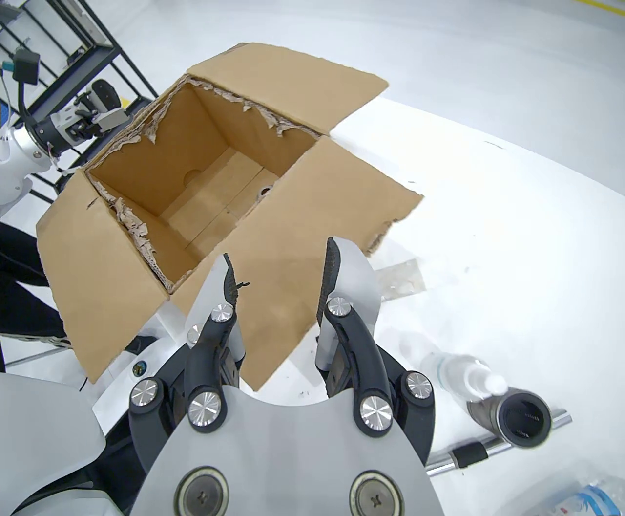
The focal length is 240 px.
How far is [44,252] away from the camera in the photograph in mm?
311

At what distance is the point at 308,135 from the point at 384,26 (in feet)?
6.592

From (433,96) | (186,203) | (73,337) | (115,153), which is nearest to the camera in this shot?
(73,337)

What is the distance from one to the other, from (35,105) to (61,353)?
4.228 feet

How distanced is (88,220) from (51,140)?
18.8 centimetres

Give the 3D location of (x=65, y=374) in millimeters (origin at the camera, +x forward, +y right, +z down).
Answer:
(1240, -1235, 648)

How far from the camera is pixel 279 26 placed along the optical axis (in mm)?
1840

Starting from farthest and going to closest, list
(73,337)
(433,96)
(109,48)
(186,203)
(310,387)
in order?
(433,96) → (109,48) → (186,203) → (310,387) → (73,337)

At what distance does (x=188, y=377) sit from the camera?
6.7cm

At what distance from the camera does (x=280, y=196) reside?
0.231m

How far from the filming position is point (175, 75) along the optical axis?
77.48 inches

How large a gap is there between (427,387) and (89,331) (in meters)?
0.307

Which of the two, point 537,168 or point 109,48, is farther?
point 109,48

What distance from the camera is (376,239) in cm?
20.1

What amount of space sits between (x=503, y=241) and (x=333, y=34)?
6.748 ft

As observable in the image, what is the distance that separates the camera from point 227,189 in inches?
18.22

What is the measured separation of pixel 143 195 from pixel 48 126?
16.4cm

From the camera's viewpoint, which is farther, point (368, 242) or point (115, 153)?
point (115, 153)

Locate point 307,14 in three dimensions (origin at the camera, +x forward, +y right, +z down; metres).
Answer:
(1.797, 0.123, -1.989)

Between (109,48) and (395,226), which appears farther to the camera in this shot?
(109,48)

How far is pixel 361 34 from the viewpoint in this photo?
4.992 feet

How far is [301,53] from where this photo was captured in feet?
1.040

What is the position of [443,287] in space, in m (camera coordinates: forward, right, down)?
(0.307, 0.203, 0.045)
